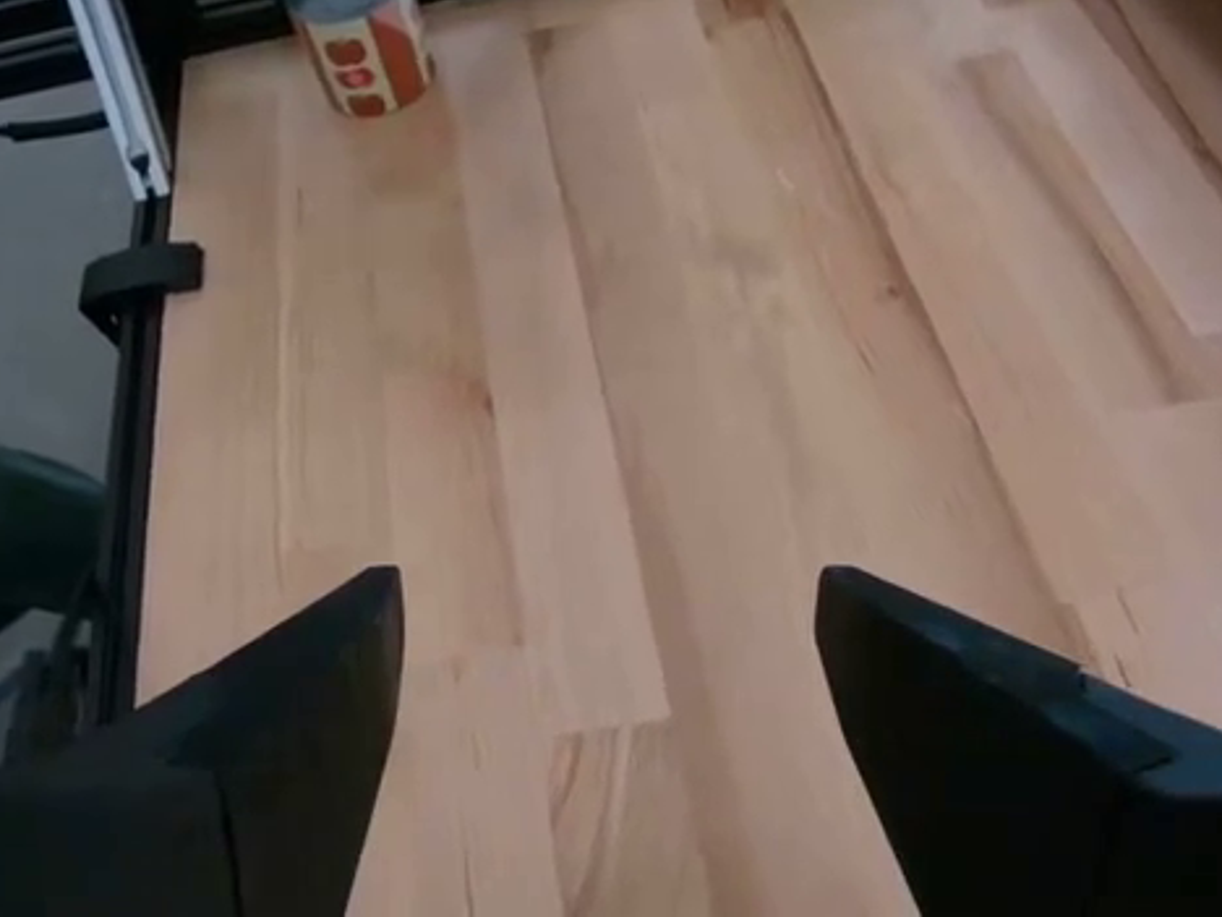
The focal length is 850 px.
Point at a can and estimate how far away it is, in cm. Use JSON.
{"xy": [359, 24], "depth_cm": 40.6}
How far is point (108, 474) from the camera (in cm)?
36.8
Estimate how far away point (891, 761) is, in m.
0.088
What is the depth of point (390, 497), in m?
0.343
